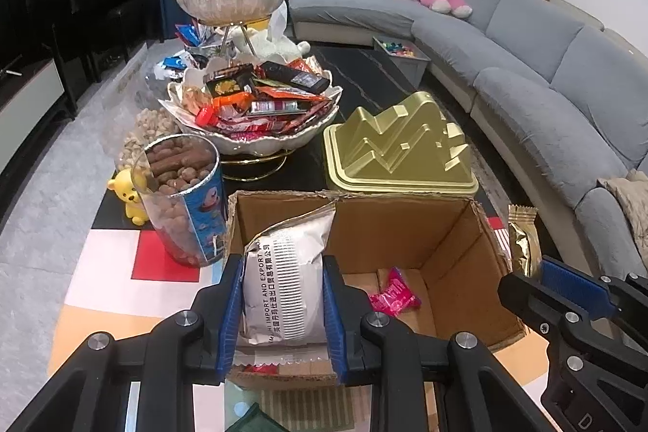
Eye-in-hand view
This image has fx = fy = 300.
Reading the picture as a north-up map, is the pink candy at 394,289 further north than the snack jar? no
Could the robot's hand more easily wrap fully around the white packet at 285,284 than around the snack jar? yes
Would the right arm have the shorter reach to the snack jar, if arms stood at the photo's left and right edges? no
To fill a windowsill from end to end, which would you need a smaller number of, the snack jar or the white packet at 285,284? the snack jar
Sweeping across the picture rightward, which of the snack jar or the white packet at 285,284 gets touched first? the snack jar
Pulled directly away from the camera, would the white packet at 285,284 lead the way ahead of the snack jar? no
